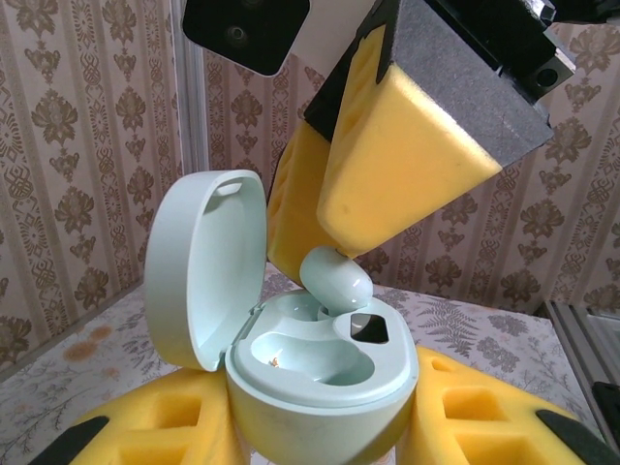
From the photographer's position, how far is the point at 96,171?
0.590m

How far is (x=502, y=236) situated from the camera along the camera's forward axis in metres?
0.679

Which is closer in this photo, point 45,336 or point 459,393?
point 459,393

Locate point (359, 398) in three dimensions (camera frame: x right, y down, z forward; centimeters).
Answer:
(0.8, 2.7, 6.2)

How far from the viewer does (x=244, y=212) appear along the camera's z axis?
105 mm

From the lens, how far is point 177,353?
6.4cm

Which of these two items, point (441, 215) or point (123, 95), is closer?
point (123, 95)

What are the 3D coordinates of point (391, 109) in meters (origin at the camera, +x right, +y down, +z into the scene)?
(0.017, -0.026, 0.081)

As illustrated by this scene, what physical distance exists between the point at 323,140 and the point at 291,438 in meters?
0.102

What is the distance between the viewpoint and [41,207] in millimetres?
513

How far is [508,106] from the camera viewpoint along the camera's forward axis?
0.096 meters

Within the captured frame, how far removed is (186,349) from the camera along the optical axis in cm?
6.2

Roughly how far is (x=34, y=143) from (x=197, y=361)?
56.5cm

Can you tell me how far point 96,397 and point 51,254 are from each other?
0.738 feet

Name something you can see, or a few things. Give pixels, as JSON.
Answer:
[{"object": "mint-green charging case", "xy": [319, 379]}]

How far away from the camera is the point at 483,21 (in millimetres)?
113

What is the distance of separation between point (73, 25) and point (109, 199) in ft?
0.834

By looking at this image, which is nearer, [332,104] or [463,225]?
[332,104]
